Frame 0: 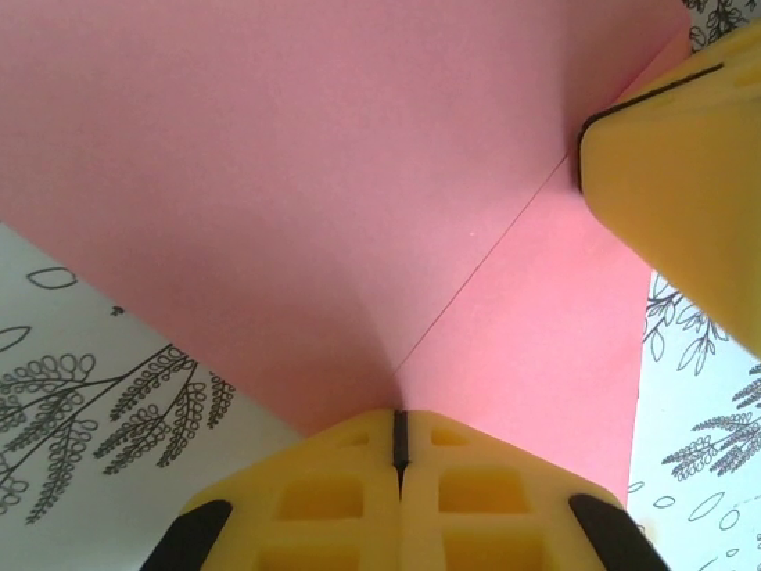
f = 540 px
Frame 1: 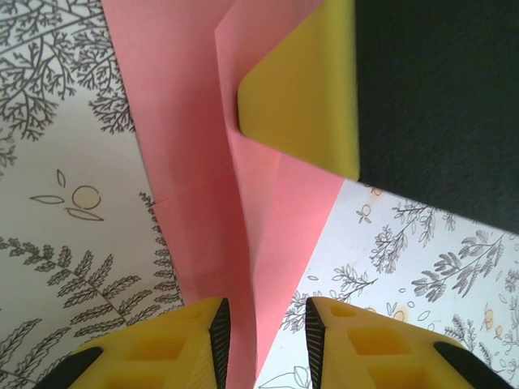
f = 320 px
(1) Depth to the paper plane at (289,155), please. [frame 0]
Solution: 7.7 centimetres
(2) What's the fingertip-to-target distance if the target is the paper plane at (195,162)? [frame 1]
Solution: 5.4 centimetres
